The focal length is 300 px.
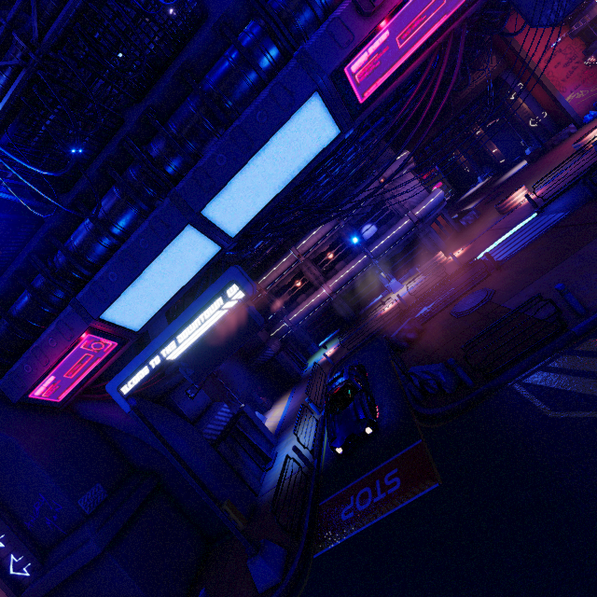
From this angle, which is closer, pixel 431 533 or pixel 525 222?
pixel 431 533

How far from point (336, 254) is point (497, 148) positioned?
29667mm

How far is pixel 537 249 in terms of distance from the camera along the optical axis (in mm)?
13797

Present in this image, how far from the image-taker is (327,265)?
2909 cm

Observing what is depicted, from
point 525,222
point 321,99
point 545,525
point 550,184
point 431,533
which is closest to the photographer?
point 545,525

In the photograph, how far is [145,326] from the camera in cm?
1073

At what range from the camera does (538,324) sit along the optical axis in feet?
30.9

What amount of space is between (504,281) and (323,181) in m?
12.4

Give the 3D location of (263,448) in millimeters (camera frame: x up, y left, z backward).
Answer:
(-8013, 1872, -15977)

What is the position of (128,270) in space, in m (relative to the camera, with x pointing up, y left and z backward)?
(0.86, 5.31, -9.31)

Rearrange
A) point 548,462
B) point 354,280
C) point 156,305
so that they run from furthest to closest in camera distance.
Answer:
point 354,280
point 156,305
point 548,462

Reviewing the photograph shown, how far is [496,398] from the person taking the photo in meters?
8.38

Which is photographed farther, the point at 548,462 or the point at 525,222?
the point at 525,222

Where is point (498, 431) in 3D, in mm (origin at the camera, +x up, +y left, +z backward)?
(-3321, -4999, -7457)

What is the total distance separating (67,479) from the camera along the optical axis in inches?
424

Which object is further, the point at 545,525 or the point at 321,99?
the point at 321,99

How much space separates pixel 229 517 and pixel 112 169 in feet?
35.2

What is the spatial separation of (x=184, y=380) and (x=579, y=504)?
15.3 m

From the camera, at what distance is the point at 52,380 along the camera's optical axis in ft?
35.8

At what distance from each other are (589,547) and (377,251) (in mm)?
23905

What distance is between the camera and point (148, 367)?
8.18 metres

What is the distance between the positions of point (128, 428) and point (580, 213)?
72.3ft

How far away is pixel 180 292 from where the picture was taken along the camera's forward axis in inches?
406
